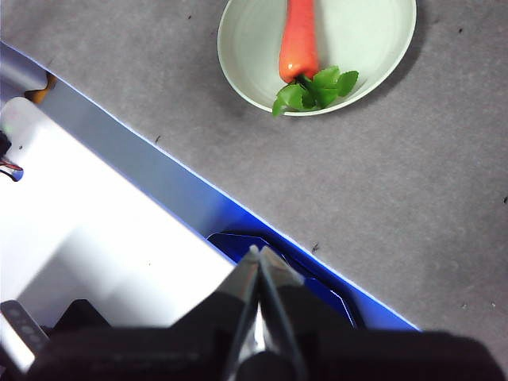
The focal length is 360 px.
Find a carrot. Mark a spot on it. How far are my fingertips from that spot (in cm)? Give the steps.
Where the fingertips would meet: at (260, 258), depth: about 13.4 cm
Carrot: at (298, 48), depth: about 34.1 cm
Ahead = object depth - fingertip depth = 34.1 - 13.4 = 20.7 cm
Right of the fingertips: about 3.7 cm
Down from the fingertips: about -16.0 cm
Straight-line distance = sqrt(ahead^2 + right^2 + down^2) = sqrt(20.7^2 + 3.7^2 + (-16.0)^2) = 26.4 cm
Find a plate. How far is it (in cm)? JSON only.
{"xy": [363, 36], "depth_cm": 36.3}
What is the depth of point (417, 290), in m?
0.301
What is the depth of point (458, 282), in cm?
29.4
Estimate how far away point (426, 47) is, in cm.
34.6
